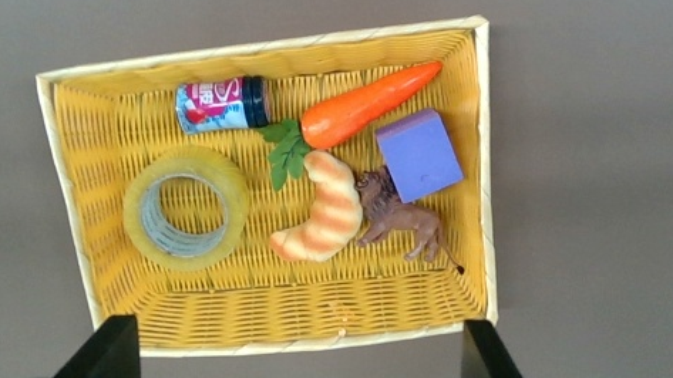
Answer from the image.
### Turn the photo upside down with a half-turn. Is the striped croissant toy near (318, 211) then to the right or left of the tape near (185, 208)?
left

### If the camera swivels sideways, in which direction, left or right, is the tape near (185, 208) lost before it is ever centred?
right

